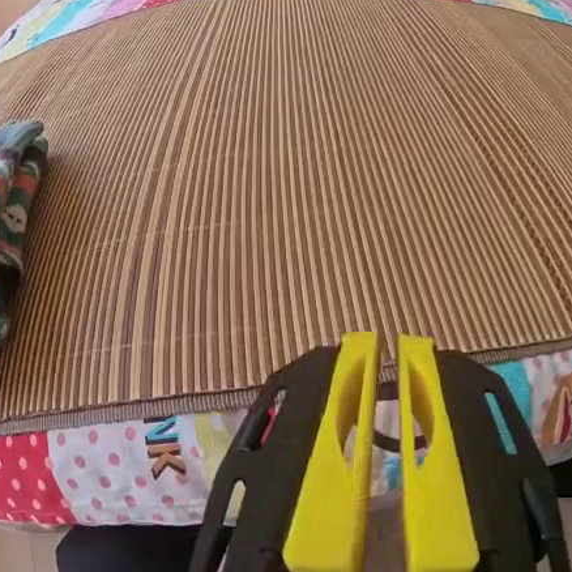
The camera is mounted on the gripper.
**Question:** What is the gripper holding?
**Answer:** Nothing

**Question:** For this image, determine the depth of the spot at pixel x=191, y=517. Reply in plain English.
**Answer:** Roughly 0.210 m.

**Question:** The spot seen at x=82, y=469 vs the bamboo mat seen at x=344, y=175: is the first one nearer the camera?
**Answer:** Yes.

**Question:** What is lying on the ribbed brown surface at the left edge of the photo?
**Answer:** A folded, multicoloured piece of cloth is lying on it.

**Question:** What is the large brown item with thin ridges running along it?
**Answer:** It is a ribbed brown mat.

